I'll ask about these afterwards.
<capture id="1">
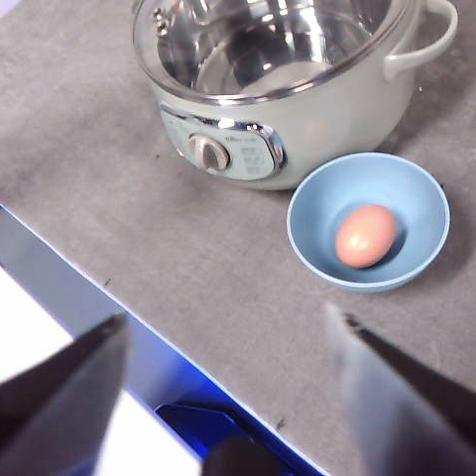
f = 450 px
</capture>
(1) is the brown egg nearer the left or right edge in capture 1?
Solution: right
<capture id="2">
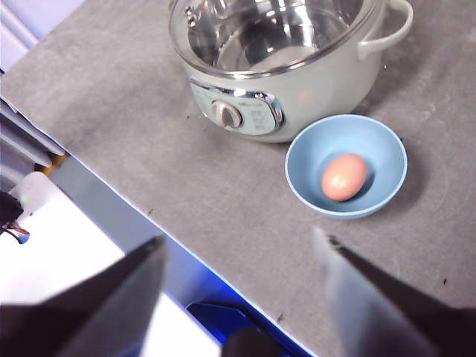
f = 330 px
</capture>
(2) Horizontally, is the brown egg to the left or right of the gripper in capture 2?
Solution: right
